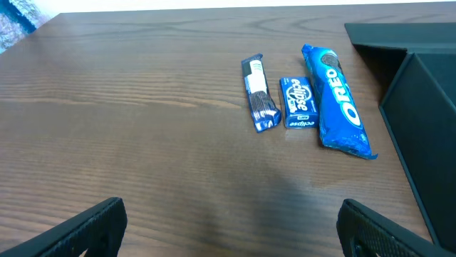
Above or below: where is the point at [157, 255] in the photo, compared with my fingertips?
The point at [157, 255] appears below the fingertips in the photo.

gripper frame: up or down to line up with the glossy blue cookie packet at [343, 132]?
It's down in the gripper's frame.

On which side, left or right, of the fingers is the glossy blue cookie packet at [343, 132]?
The glossy blue cookie packet at [343, 132]? right.

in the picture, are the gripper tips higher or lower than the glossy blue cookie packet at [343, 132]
In the picture, the gripper tips appear lower than the glossy blue cookie packet at [343, 132].

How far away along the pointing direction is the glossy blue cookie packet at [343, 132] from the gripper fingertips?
The glossy blue cookie packet at [343, 132]: 14 cm.

